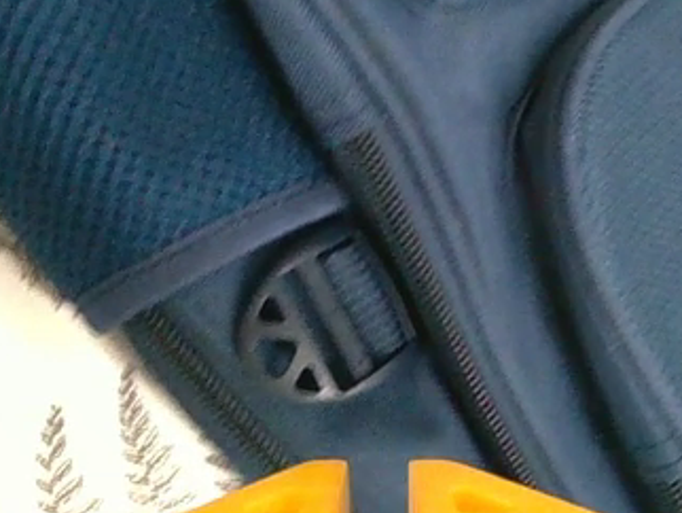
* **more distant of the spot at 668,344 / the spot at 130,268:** The spot at 668,344.
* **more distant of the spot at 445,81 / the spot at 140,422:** The spot at 140,422.
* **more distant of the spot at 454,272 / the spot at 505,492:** The spot at 454,272.
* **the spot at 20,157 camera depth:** 14.7 cm.
